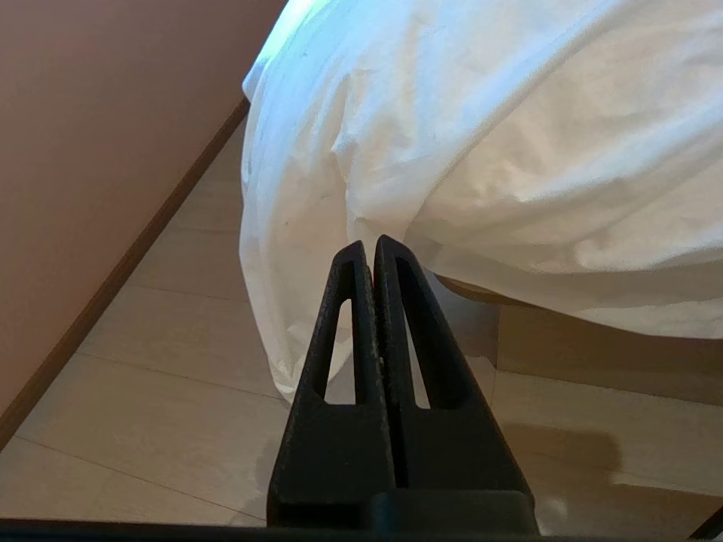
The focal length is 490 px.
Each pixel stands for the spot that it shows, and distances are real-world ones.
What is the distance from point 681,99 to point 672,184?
0.179 feet

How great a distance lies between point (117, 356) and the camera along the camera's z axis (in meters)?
0.986

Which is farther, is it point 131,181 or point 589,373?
point 131,181

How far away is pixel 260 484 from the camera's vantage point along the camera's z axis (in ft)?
2.506

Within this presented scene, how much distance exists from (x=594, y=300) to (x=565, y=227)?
15.4cm

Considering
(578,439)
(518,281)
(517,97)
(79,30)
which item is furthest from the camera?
(79,30)

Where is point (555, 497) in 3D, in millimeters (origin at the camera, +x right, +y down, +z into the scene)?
(268, 313, 687)

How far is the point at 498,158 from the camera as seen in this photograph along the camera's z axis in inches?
14.07

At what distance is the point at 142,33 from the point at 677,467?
1.341 meters

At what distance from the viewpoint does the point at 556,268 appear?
0.405 meters

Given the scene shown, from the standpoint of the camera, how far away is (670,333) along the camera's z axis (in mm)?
494

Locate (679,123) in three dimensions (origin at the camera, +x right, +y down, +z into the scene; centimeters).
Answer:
(20.6, -9.6, 33.1)

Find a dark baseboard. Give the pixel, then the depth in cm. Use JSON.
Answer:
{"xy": [93, 309], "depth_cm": 105.7}

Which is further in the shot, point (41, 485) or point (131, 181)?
point (131, 181)

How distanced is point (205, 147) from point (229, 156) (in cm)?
8.1

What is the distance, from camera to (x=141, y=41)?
1.139 meters

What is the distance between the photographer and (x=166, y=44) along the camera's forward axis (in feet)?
3.989

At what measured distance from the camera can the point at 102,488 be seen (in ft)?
2.718
